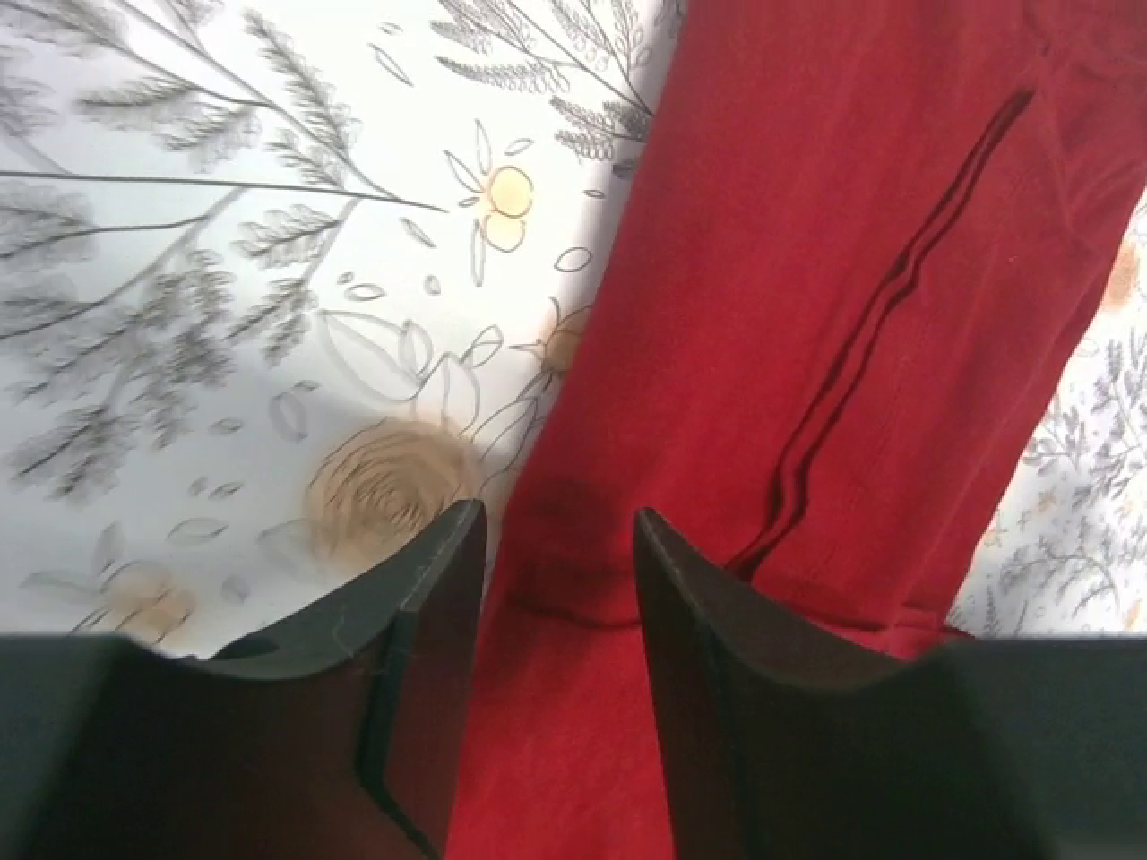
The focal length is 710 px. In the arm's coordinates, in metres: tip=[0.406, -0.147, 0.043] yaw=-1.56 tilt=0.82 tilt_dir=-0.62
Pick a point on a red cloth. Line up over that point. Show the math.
Red cloth: at (886, 192)
Spot straight below the gripper: (519, 501)
Gap right in the image ≈ 0.112 m
Gap up in the image ≈ 0.072 m
Image right, in the arm's axes = (cos(yaw), sin(yaw)) = (cos(-1.56), sin(-1.56)) = (0.011, -1.000)
Image up, in the arm's axes = (-sin(yaw), cos(yaw)) = (1.000, 0.011)
Move = gap right × image right + gap up × image up = 0.112 × (0.011, -1.000) + 0.072 × (1.000, 0.011) = (0.073, -0.111) m
Target = tip + move = (0.406, -0.147) + (0.073, -0.111) = (0.479, -0.258) m
Distance to move = √(0.073² + (-0.111)²) = 0.133 m
Lined up already (within 0.02 m)? 0.133 ≥ 0.02, so no
